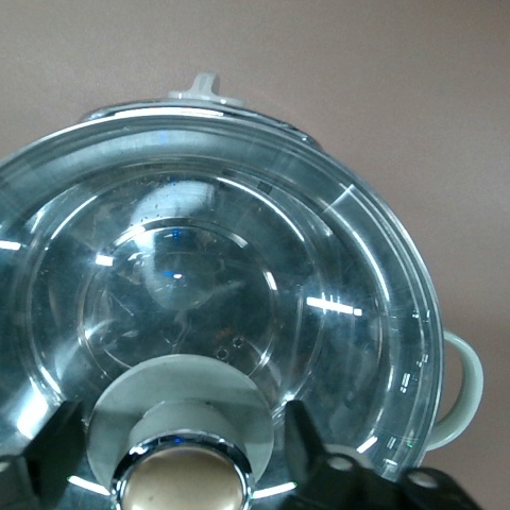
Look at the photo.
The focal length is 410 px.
Q: Determine whether the gripper is lined up with the lid at (157, 228) to a tolerance of 5 cm. Answer in JSON.
A: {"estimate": false}
Q: how far ahead along the gripper direction is the lid at (157, 228)
Use cm. Answer in JSON.
A: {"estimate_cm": 3.4}
